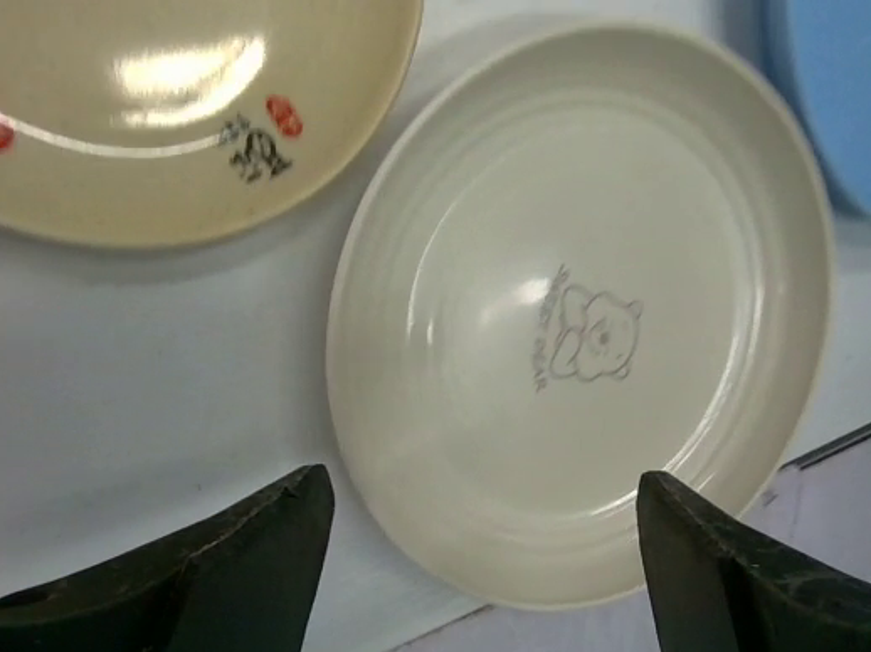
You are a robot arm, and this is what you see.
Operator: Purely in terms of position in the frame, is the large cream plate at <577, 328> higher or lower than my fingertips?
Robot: Higher.
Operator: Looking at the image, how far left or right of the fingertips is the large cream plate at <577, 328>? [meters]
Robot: Right 0.031 m.
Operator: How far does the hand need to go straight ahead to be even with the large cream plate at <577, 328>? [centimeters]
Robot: Roughly 9.4 cm.
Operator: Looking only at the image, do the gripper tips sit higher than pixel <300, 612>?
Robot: Yes.
